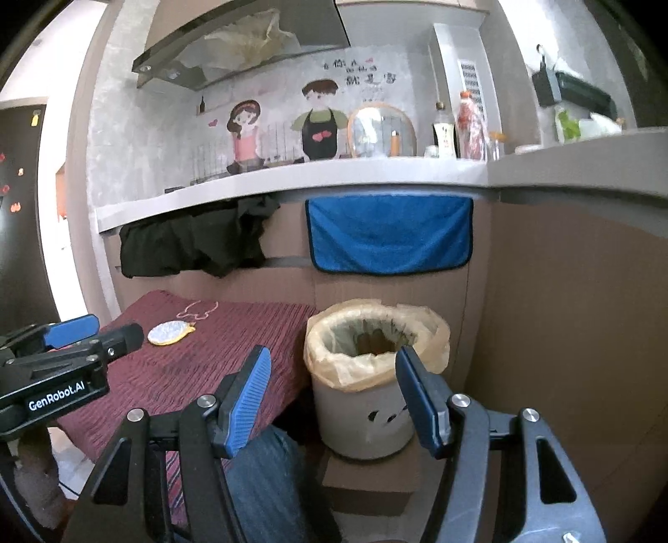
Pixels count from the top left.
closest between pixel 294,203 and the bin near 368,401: The bin near 368,401.
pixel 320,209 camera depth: 0.535 metres.
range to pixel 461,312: 0.552 metres.
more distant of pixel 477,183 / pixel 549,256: Pixel 477,183.
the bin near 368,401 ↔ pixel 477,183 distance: 0.462 metres.
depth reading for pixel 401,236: 0.515 metres.
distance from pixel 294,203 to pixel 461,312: 0.462 metres.
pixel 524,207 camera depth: 0.321 metres.
